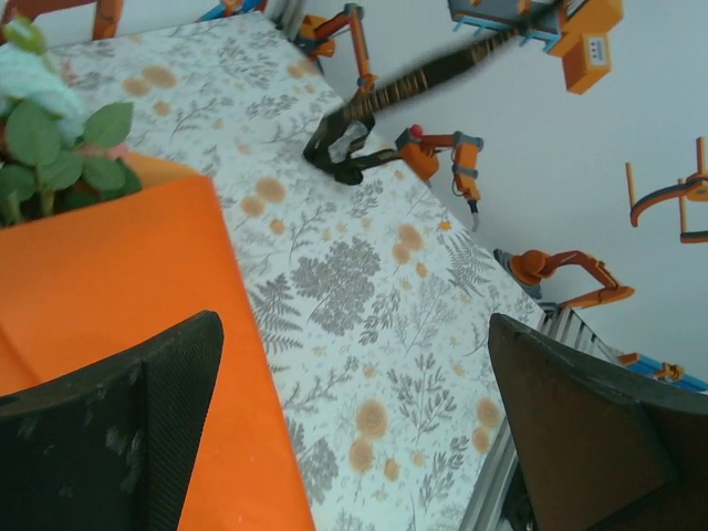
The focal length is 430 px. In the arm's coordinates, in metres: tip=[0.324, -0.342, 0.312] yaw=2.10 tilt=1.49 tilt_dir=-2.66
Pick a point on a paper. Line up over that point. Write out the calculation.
Paper: at (122, 277)
Where the gripper would land: (189, 462)
Gap right in the picture: about -0.093 m
Gap up in the picture: about 0.125 m
Picture right, in the arm's axes = (cos(yaw), sin(yaw)) = (cos(2.10), sin(2.10)) = (-0.505, 0.863)
Picture up, in the arm's axes = (-sin(yaw), cos(yaw)) = (-0.863, -0.505)
Move = gap right * picture right + gap up * picture up = -0.093 * (-0.505, 0.863) + 0.125 * (-0.863, -0.505) = (-0.061, -0.143) m
New position = tip + move = (0.324, -0.342) + (-0.061, -0.143) = (0.263, -0.485) m
Length of the move = sqrt((-0.061)^2 + (-0.143)^2) = 0.155 m
Lined up before the move (within 0.02 m)? 0.155 >= 0.02, so no
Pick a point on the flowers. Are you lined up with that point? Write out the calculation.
Flowers: at (44, 133)
Where the gripper would land: (189, 462)
Gap right in the picture: about -0.181 m
Gap up in the picture: about 0.216 m
Picture right, in the arm's axes = (cos(yaw), sin(yaw)) = (cos(2.10), sin(2.10)) = (-0.505, 0.863)
Picture up, in the arm's axes = (-sin(yaw), cos(yaw)) = (-0.863, -0.505)
Move = gap right * picture right + gap up * picture up = -0.181 * (-0.505, 0.863) + 0.216 * (-0.863, -0.505) = (-0.095, -0.265) m
New position = tip + move = (0.324, -0.342) + (-0.095, -0.265) = (0.229, -0.607) m
Length of the move = sqrt((-0.095)^2 + (-0.265)^2) = 0.282 m
Lined up (within 0.02 m)? 0.282 >= 0.02, so no
